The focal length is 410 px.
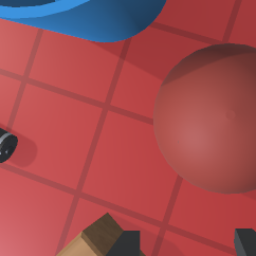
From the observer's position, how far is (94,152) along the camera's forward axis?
19.4cm

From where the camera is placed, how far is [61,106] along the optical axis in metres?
0.20

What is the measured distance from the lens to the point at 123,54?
19.2 cm

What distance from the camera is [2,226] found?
203 millimetres
